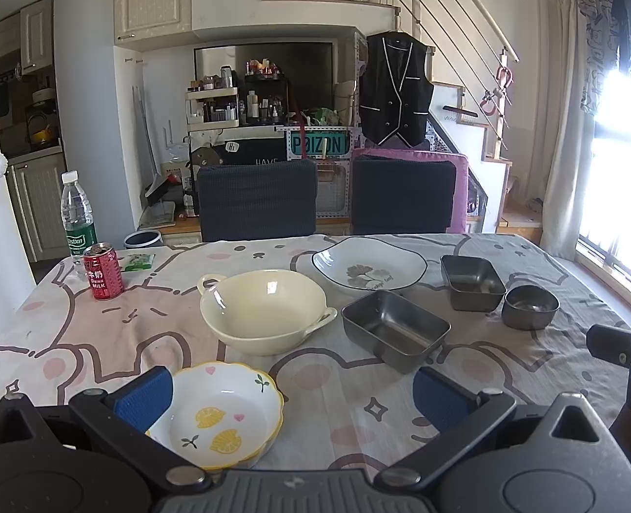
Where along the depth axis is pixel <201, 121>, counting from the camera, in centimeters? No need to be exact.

Approximately 209 centimeters

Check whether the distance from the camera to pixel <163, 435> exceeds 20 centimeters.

Yes

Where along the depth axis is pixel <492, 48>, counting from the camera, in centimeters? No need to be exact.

Approximately 199 centimeters

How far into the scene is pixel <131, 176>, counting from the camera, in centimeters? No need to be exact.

Approximately 211 centimeters

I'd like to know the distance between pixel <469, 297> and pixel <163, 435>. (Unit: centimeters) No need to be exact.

Approximately 48 centimeters

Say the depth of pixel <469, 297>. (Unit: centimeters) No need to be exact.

Approximately 55 centimeters

